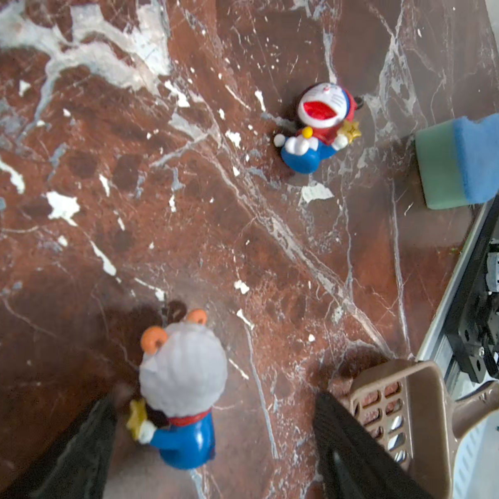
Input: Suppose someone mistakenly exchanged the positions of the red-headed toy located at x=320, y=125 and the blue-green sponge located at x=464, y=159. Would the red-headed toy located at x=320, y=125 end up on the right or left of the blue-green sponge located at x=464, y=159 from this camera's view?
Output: Right.
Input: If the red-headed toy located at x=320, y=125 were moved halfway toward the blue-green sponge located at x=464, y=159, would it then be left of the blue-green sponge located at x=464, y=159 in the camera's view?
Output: Yes.
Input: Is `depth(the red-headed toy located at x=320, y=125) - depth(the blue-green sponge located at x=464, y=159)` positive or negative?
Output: Negative.
